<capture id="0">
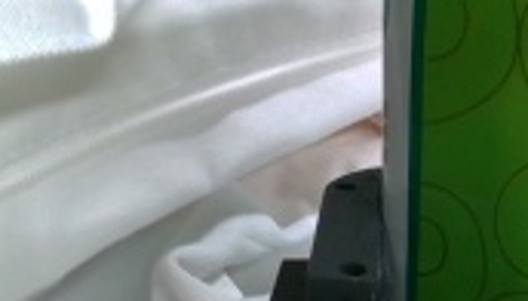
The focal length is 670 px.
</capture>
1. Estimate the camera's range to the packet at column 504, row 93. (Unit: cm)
7.1 cm
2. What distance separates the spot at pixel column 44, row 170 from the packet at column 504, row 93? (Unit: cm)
12.1 cm
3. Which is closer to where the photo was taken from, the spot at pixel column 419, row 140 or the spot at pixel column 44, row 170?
the spot at pixel column 419, row 140
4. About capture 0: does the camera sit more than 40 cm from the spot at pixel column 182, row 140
no
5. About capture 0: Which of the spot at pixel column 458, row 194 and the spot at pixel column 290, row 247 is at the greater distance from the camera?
the spot at pixel column 290, row 247
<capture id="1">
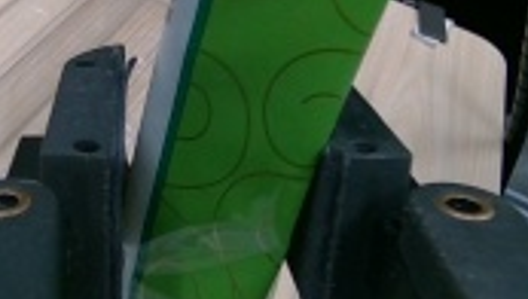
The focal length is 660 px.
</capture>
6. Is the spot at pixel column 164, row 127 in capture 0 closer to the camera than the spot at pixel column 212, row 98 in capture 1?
no
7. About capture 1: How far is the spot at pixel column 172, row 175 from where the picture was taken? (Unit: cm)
8.6 cm
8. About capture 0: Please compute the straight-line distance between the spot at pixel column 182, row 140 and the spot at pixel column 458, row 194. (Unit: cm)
12.4 cm
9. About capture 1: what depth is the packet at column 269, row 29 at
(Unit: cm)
7.8 cm
